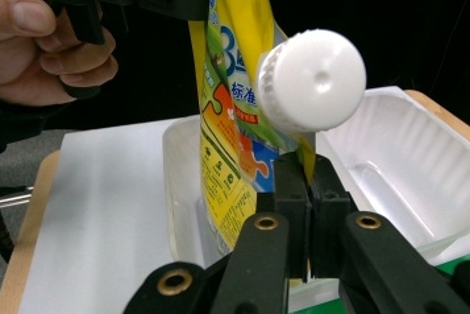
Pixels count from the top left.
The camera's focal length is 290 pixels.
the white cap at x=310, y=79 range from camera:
7.6 cm
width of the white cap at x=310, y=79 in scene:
3.0 cm
